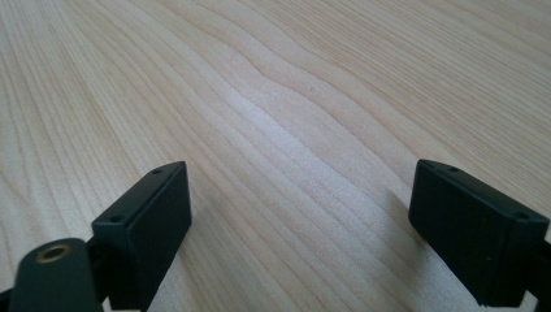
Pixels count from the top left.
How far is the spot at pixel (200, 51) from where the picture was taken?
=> Roughly 14.3 cm.
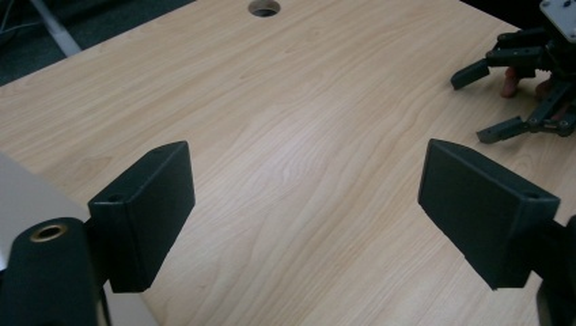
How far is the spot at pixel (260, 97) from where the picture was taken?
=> Roughly 35.5 cm.
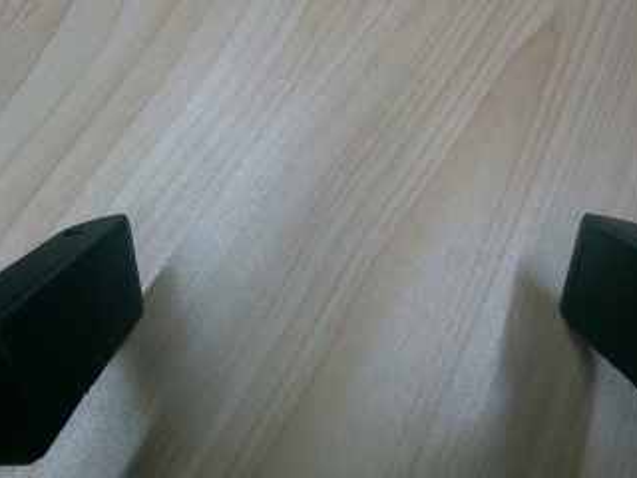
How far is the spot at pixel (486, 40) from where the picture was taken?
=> Roughly 12.7 cm.
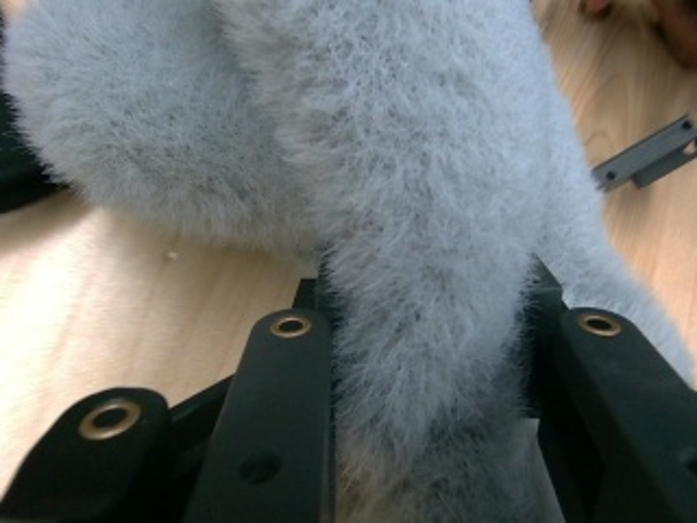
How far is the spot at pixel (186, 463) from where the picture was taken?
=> Roughly 6.6 cm.
